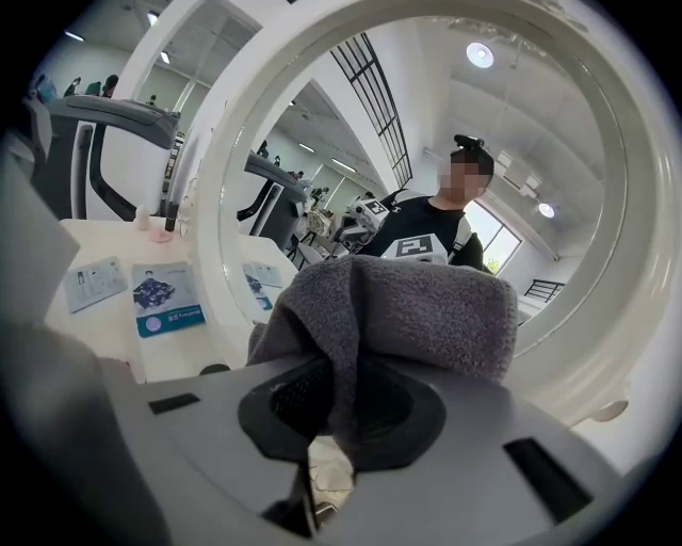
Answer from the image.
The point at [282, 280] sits 59.4 cm from the camera.
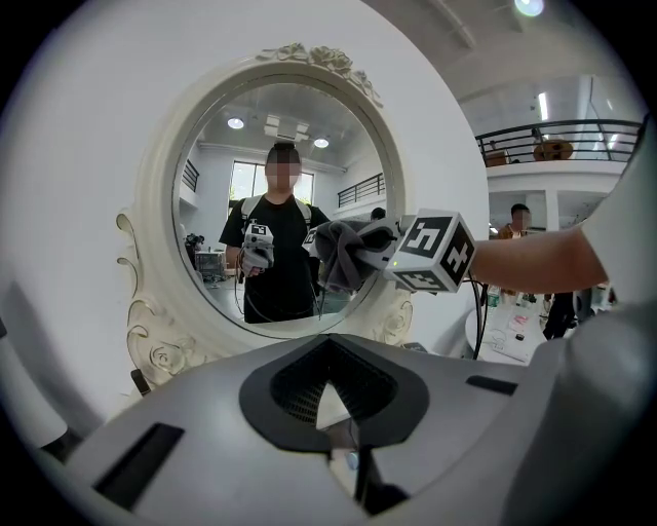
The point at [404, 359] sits 6.6 cm from the camera.
